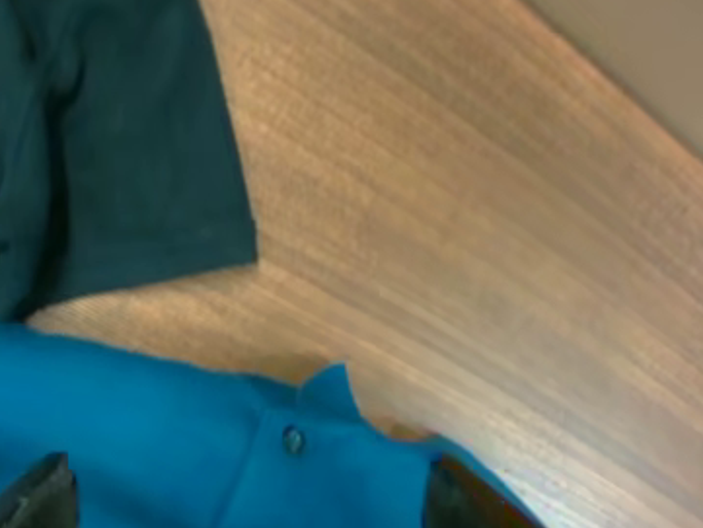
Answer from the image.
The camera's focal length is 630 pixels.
How far is the point at (520, 324) from where the picture was taken? About 0.413 metres
How far back from the lens is the point at (431, 361)? About 0.380 metres
What depth would a depth sensor at the camera report for the point at (536, 470)? About 0.409 metres
Depth estimate for the point at (376, 341), please. About 0.363 metres
Say whether the point at (252, 390) sits closer to the lens than the point at (569, 108) does. Write 1 for yes and 0 for no. 1
